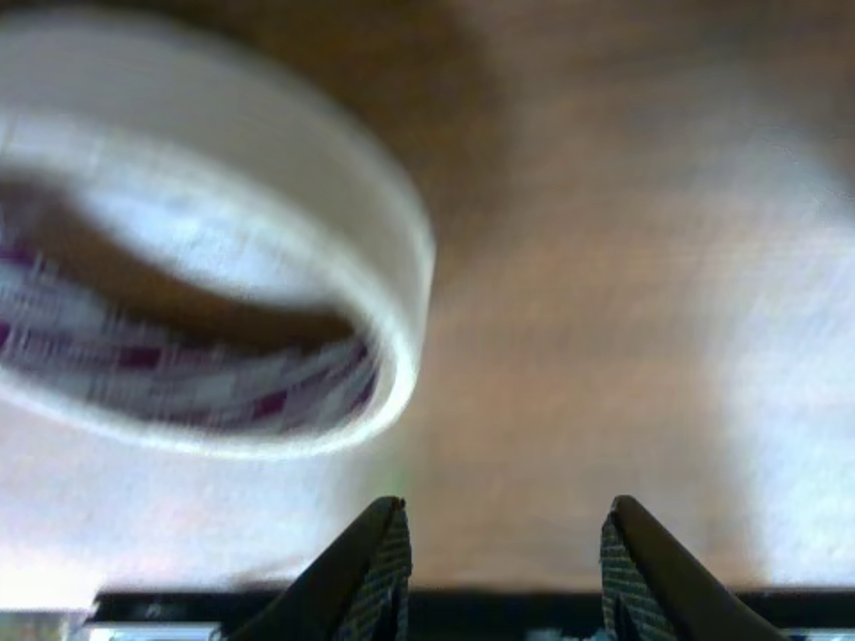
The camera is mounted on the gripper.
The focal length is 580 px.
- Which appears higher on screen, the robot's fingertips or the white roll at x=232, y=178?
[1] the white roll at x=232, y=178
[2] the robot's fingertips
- 1
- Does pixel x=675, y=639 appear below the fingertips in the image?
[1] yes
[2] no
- 1
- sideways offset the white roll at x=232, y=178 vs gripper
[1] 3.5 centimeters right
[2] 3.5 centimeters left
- 2
